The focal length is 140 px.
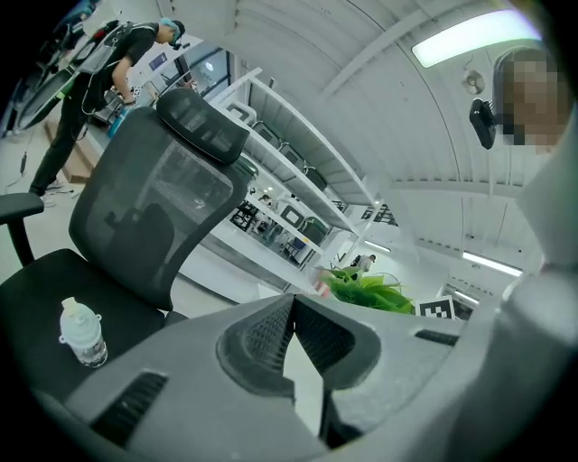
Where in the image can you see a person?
[99,81]

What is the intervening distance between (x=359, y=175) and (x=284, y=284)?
2273 millimetres

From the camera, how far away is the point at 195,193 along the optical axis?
354 mm

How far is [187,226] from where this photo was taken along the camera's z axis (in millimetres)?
347

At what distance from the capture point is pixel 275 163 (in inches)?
49.08

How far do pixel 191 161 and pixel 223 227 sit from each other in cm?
97.9

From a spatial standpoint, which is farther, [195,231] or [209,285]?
[209,285]

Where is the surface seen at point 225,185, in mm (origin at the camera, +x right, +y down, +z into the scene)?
(-208, -136, 395)

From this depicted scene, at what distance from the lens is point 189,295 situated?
94.8 cm

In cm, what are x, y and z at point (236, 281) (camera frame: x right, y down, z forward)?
(-62.7, 60.1, 143.3)

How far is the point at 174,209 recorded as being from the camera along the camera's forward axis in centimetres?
32.6

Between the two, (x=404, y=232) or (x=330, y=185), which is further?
(x=404, y=232)

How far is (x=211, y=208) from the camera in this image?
38.0cm

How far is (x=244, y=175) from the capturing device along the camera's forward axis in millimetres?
1119

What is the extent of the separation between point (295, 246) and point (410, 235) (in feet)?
10.160

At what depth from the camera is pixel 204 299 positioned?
3.415ft

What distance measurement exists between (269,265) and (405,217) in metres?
3.060

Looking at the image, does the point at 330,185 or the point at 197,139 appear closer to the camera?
the point at 197,139
